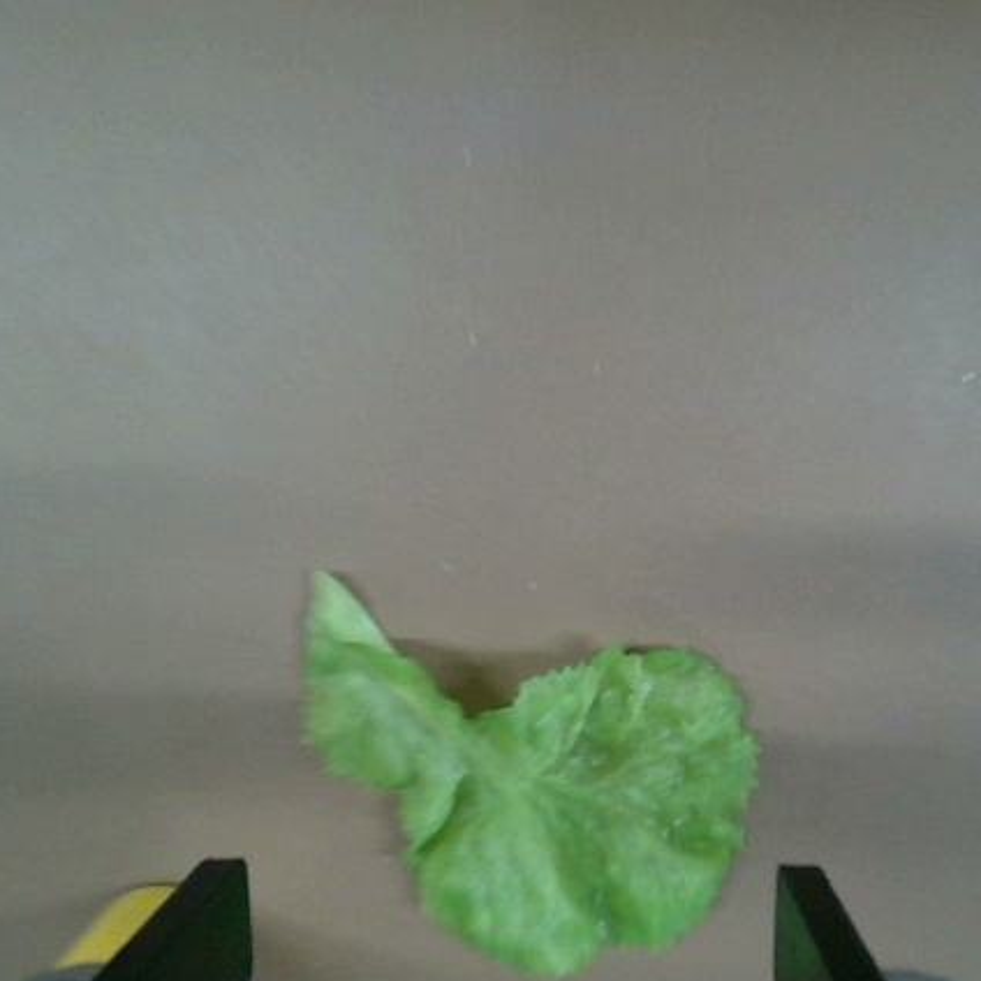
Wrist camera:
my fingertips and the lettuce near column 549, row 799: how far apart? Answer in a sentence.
Measured at the fingertips, my distance to the lettuce near column 549, row 799 is 13.5 centimeters.
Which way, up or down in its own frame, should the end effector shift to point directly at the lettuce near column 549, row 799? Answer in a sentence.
In the gripper frame, the vertical direction toward the lettuce near column 549, row 799 is down.
